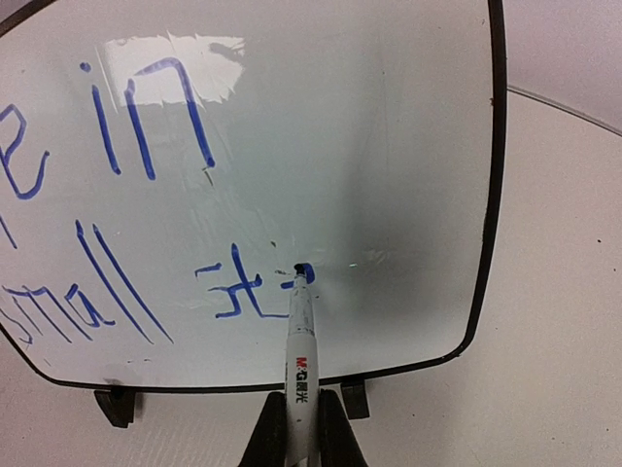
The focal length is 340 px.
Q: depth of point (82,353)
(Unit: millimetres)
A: About 168 mm.
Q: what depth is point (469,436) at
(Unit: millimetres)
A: About 171 mm.
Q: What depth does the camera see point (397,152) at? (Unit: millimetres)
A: About 105 mm.
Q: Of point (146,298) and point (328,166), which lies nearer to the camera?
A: Point (328,166).
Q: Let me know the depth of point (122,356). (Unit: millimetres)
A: About 165 mm.
